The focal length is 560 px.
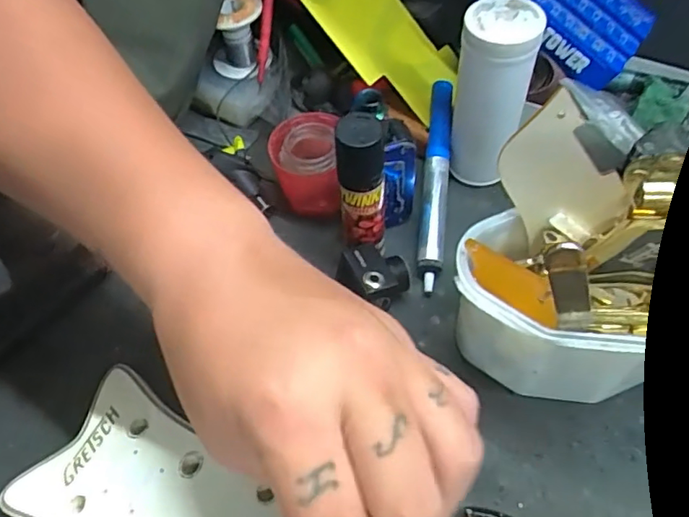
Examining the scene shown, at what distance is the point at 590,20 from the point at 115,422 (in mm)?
408

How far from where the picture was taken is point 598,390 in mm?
335

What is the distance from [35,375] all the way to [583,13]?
0.455 m

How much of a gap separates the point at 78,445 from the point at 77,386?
2.70 inches

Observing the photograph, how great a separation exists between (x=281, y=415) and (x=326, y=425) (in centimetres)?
1.4

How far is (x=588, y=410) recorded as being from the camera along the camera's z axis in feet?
1.135

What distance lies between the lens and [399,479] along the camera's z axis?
172 mm

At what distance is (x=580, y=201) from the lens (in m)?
0.298

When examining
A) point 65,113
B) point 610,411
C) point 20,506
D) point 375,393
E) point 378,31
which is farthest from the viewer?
point 378,31

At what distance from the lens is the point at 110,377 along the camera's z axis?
33.9 centimetres

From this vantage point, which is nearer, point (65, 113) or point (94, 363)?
point (65, 113)

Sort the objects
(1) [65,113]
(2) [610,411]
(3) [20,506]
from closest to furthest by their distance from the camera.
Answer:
(1) [65,113], (3) [20,506], (2) [610,411]

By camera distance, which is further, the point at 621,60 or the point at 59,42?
the point at 621,60

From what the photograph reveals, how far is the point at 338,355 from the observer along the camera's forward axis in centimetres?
18.0

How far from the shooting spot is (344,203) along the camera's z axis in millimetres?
359

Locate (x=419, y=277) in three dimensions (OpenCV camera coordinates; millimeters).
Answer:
(54, 14, 406)

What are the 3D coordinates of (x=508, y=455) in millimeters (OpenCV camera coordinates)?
(99, 120, 338)

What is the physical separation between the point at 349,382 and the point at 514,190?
0.565 feet

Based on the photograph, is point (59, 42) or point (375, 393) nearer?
point (375, 393)

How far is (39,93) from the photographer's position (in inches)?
9.91

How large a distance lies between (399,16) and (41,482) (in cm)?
40.6

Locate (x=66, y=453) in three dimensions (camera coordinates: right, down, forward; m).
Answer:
(-0.154, 0.109, 0.310)

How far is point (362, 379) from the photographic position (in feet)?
0.582
